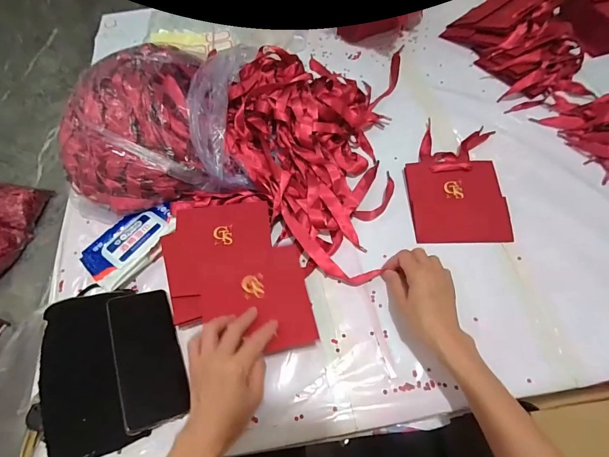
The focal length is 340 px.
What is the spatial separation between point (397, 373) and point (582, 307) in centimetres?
25.7

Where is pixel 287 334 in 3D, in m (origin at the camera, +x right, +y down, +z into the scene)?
(-0.022, 0.130, 0.422)

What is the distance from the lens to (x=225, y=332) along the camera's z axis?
391mm

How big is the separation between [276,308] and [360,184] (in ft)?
0.814

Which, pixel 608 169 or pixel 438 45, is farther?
pixel 438 45

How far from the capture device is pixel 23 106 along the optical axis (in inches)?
65.39

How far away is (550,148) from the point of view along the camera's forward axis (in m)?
0.610

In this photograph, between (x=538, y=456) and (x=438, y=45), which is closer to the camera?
(x=538, y=456)

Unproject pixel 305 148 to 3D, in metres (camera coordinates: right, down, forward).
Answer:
(0.001, -0.135, 0.578)

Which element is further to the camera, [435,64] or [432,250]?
[435,64]

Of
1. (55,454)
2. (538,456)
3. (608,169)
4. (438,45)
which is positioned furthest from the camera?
(438,45)

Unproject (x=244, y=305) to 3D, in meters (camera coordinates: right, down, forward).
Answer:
(-0.079, 0.099, 0.438)

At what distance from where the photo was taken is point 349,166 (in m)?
0.584

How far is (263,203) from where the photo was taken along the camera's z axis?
1.741ft

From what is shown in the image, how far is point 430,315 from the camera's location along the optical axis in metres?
0.406

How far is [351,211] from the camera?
54.3cm

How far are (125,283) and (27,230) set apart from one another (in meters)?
1.281

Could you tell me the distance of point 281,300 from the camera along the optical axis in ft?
1.468

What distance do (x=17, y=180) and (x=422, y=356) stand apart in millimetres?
1973

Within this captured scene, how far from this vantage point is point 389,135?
0.633 metres

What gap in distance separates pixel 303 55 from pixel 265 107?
235 millimetres

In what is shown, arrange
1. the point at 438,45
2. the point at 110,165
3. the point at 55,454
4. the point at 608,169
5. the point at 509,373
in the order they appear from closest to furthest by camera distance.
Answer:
1. the point at 55,454
2. the point at 509,373
3. the point at 110,165
4. the point at 608,169
5. the point at 438,45

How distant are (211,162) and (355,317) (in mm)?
300
